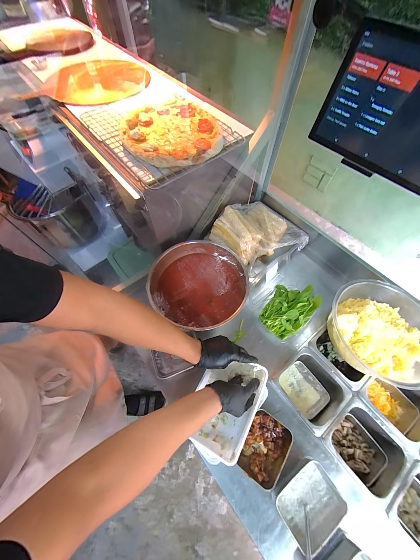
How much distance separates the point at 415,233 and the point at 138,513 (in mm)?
2403

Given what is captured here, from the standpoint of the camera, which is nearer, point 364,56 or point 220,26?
point 364,56

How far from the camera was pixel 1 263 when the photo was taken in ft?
0.828

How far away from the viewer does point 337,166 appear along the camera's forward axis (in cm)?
145.5

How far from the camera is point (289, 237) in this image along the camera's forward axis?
0.777m

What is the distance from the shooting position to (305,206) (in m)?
1.914

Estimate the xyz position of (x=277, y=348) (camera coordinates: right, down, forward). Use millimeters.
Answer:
(213, 218, 640)

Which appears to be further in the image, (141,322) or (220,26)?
(220,26)

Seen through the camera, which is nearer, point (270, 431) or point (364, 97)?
point (364, 97)

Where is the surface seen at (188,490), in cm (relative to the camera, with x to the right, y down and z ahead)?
(-11.2, 111.9, 107.1)

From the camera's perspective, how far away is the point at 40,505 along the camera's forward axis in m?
0.249

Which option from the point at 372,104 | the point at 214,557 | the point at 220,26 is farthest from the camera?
the point at 220,26

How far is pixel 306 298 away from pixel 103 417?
0.777 meters

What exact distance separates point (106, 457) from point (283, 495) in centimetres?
42.1

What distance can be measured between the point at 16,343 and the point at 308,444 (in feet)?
2.757

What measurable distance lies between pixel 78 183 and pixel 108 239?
0.356 m

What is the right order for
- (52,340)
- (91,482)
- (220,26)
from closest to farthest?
(91,482) → (52,340) → (220,26)

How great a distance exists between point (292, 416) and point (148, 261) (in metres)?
1.175

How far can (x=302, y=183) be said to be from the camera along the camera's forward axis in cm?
173.7

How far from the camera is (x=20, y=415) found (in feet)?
1.079

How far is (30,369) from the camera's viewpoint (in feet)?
1.657

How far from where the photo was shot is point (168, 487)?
1.062 m

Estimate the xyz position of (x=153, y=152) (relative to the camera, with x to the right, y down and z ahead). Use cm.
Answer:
(-15.0, -33.9, 53.8)
